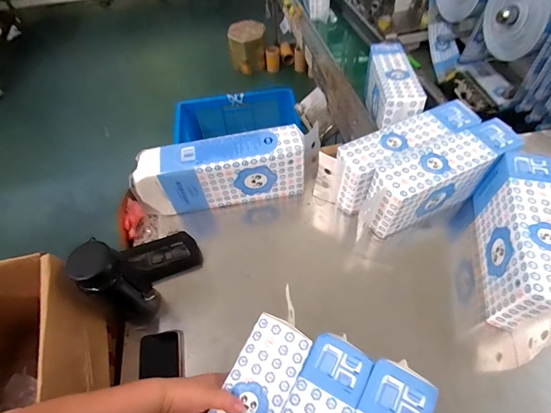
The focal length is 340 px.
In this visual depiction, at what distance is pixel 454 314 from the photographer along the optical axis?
0.805 metres

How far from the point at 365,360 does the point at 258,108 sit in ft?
4.452

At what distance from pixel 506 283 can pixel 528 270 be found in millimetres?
64

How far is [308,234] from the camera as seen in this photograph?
2.967ft

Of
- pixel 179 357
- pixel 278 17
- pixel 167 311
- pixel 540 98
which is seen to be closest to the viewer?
pixel 179 357

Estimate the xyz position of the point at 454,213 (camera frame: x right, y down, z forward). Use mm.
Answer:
(448, 17, 842)

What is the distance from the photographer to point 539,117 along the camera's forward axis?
5.175 ft

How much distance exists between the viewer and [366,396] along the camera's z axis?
45.8 cm

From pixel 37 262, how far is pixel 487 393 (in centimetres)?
86.4

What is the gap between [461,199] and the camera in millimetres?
799

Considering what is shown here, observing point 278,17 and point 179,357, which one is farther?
point 278,17

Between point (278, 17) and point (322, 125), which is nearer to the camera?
point (322, 125)

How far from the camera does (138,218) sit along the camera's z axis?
2.674 feet

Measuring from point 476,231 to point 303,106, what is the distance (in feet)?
2.360

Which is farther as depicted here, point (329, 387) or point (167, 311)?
point (167, 311)

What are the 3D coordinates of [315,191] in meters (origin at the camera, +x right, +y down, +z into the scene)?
(0.100, -0.037, 0.840)

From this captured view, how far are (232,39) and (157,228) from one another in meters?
1.829

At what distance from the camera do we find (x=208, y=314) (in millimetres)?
719

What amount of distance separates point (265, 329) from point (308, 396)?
0.107m

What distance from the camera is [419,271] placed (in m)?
0.878

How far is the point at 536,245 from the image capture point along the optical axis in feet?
1.919

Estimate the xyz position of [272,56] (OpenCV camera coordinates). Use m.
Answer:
(-0.020, -1.052, 2.366)

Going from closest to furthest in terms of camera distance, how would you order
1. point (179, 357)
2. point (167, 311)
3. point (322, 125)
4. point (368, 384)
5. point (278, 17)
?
1. point (368, 384)
2. point (179, 357)
3. point (167, 311)
4. point (322, 125)
5. point (278, 17)
